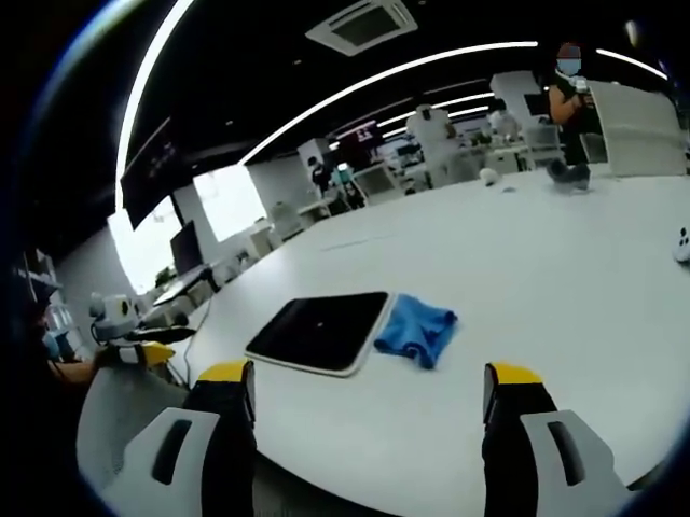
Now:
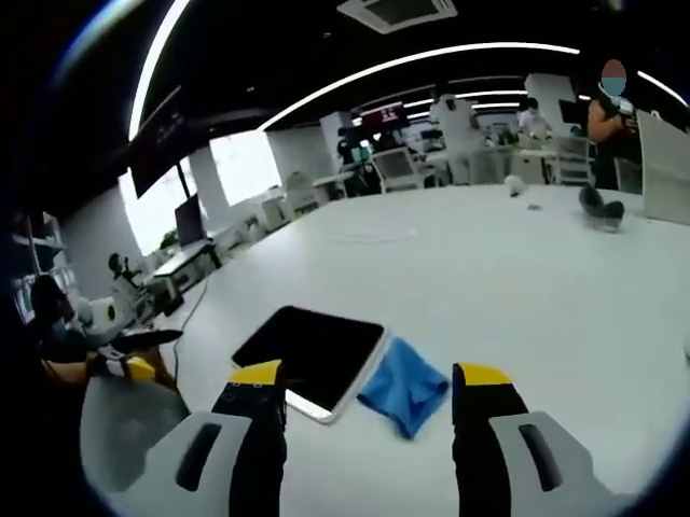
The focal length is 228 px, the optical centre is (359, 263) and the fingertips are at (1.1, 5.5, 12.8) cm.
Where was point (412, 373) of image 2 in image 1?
[421, 314]
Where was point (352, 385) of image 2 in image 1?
[365, 341]
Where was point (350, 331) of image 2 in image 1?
[356, 303]
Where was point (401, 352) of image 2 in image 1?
[408, 303]
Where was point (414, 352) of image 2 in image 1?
[419, 302]
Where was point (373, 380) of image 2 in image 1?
[387, 329]
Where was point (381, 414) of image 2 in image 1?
[398, 355]
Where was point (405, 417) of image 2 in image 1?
[423, 342]
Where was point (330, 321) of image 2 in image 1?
[335, 300]
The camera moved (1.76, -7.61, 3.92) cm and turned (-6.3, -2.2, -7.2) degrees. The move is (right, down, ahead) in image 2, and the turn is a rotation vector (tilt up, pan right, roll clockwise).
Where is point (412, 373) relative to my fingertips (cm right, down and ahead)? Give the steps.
Same point in image 1: (421, 314)
Lens distortion: too large to triangulate
Estimated depth ≈ 21.6 cm
Right of the camera ≈ 5.5 cm
Down from the camera ≈ 11.5 cm
Offset = (right, down, depth) - fingertips = (5.5, 11.5, 21.6) - (1.1, 5.5, 12.8) = (4.4, 6.0, 8.8) cm
Between the fingers? no
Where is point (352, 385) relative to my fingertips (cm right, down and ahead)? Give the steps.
Same point in image 1: (365, 341)
Lens distortion: too large to triangulate
Estimated depth ≈ 23.5 cm
Right of the camera ≈ -0.9 cm
Down from the camera ≈ 13.9 cm
Offset = (right, down, depth) - fingertips = (-0.9, 13.9, 23.5) - (1.1, 5.5, 12.8) = (-2.0, 8.4, 10.7) cm
Between the fingers? no
